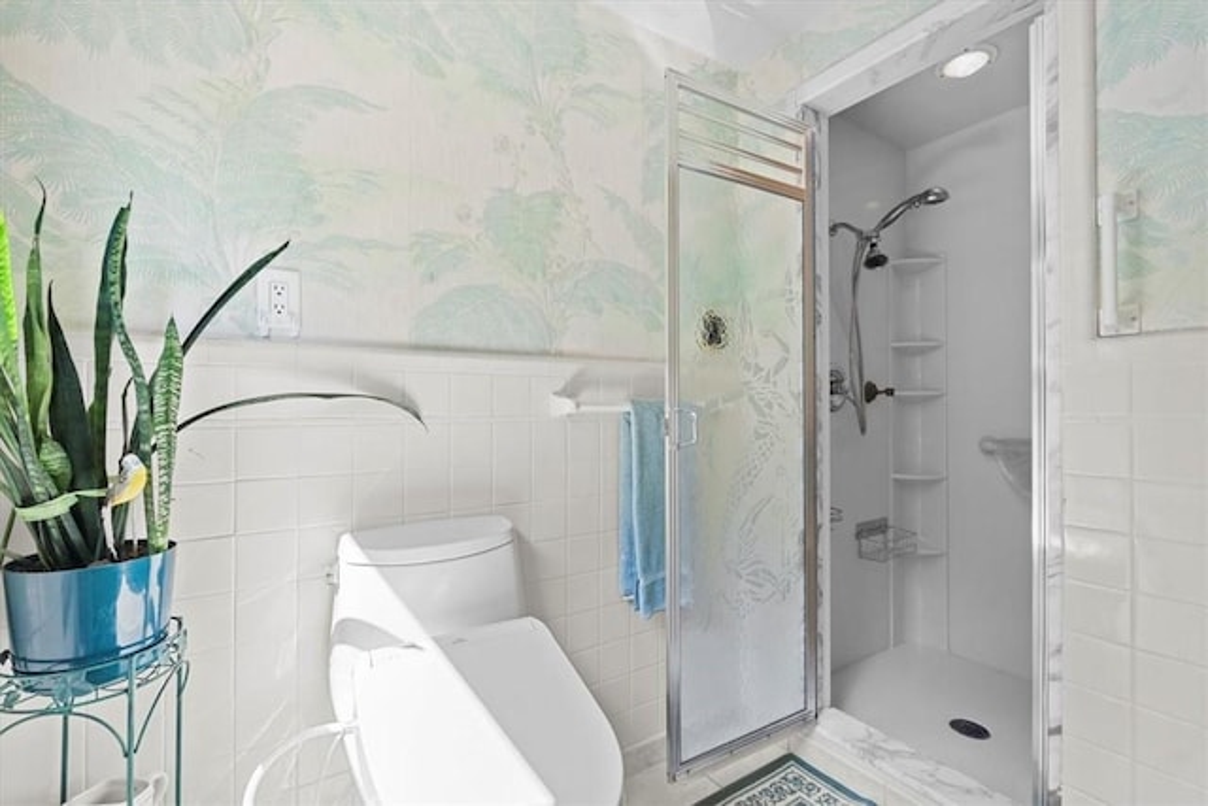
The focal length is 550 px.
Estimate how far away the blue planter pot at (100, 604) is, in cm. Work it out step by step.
Opposite edges: (5, 611), (171, 611)
Physical size ≈ 22.9 cm
Apparent size = 171 − 5 = 166 px
Depth = focal length × physical size / apparent size = 550 × 22.9 / 166 = 75.9 cm
